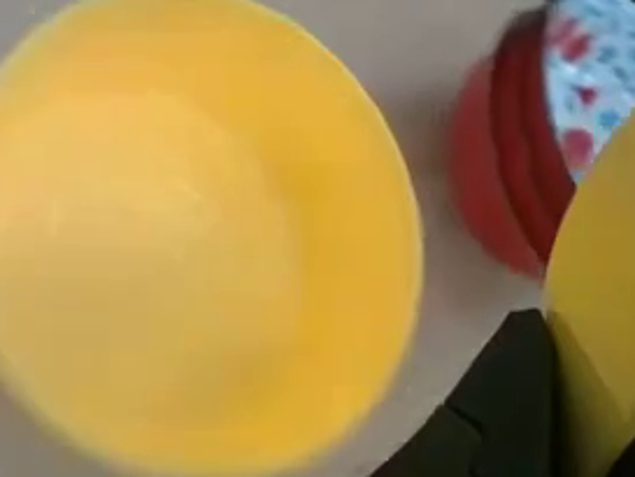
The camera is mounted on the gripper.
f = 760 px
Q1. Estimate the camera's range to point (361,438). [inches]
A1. 10

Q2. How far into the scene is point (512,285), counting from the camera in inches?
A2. 13

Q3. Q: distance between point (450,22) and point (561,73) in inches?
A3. 4

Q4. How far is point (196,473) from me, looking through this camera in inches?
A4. 8

